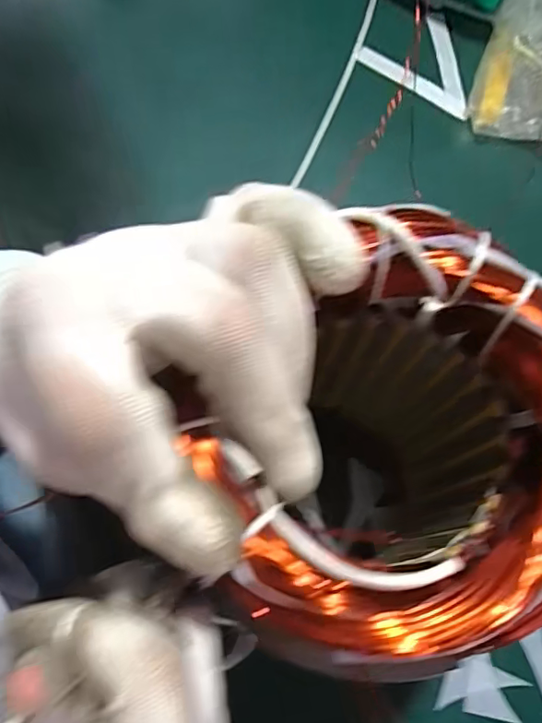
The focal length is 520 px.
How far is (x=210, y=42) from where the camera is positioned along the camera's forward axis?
0.494m

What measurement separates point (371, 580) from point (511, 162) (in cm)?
38.9

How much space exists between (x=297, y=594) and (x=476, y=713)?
0.220 meters

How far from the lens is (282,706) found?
268 millimetres

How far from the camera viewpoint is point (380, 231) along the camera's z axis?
16.6 cm

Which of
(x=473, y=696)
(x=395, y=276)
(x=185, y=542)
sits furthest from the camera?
(x=473, y=696)

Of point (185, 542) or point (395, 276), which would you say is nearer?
point (185, 542)

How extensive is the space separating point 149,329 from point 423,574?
8.7cm

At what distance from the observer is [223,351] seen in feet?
0.391

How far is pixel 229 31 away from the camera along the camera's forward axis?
1.605 feet

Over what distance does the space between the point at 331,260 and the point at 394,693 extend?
24.2 cm

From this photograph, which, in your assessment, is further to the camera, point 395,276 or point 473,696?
point 473,696

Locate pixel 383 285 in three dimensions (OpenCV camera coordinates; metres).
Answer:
(0.038, -0.021, 0.175)

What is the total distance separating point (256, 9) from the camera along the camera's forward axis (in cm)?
48.5

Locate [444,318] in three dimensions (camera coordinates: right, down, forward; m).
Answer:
(0.063, -0.012, 0.191)

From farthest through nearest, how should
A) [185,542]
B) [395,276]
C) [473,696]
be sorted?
1. [473,696]
2. [395,276]
3. [185,542]

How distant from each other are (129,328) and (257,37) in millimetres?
447

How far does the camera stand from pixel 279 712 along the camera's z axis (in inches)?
10.46

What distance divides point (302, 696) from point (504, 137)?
416 mm

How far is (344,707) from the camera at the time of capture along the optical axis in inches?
10.20

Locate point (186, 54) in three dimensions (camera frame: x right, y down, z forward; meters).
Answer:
(-0.070, -0.250, 0.498)

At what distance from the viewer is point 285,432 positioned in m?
0.132
